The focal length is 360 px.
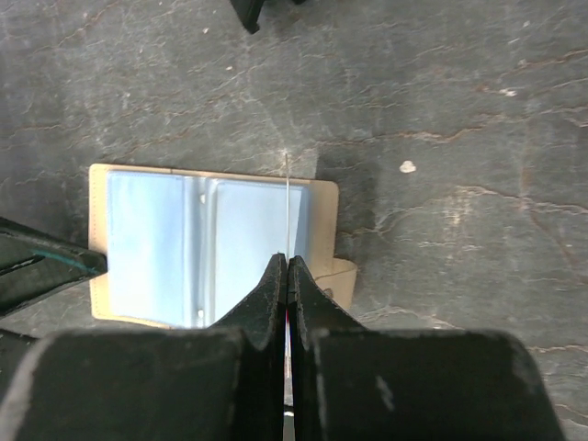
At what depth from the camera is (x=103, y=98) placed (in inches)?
9.02

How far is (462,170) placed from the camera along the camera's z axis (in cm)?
17.7

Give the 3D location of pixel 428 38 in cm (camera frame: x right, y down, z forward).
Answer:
(6.6, -8.9, 17.3)

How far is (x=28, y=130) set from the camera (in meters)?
0.250

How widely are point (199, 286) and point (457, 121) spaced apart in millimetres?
170

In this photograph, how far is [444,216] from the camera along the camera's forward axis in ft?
0.597

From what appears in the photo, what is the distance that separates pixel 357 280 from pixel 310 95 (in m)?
0.104

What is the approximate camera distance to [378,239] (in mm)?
193

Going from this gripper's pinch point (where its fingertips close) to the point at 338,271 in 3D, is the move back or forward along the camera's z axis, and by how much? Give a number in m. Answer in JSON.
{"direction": "forward", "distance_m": 0.048}

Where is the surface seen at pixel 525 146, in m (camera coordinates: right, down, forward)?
(0.110, -0.035, 0.168)

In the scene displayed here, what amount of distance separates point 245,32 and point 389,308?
17.1cm

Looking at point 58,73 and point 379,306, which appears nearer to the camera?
point 379,306

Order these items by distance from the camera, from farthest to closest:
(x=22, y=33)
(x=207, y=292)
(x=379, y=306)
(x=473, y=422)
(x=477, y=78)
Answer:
(x=22, y=33)
(x=207, y=292)
(x=379, y=306)
(x=477, y=78)
(x=473, y=422)

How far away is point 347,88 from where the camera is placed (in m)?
0.186

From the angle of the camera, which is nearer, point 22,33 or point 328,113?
point 328,113

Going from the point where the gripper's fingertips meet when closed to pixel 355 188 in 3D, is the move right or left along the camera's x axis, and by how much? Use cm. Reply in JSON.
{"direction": "right", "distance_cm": 3.6}

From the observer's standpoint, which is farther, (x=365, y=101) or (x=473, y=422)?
(x=365, y=101)

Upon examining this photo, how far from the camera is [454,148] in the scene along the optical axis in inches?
6.94

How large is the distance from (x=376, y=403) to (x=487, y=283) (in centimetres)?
17.7

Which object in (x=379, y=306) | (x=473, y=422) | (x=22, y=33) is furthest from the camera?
(x=22, y=33)

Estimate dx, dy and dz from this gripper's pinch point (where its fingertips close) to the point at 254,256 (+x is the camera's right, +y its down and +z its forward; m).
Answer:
(-0.019, 0.002, 0.055)

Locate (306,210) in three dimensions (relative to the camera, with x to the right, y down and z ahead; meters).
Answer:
(0.007, -0.006, 0.192)

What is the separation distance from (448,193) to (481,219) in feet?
0.067

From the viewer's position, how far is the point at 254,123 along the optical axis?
20.3cm

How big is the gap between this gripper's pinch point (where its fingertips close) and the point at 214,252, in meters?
0.076

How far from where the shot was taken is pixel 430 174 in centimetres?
18.1

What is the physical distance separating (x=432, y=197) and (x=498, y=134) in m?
0.042
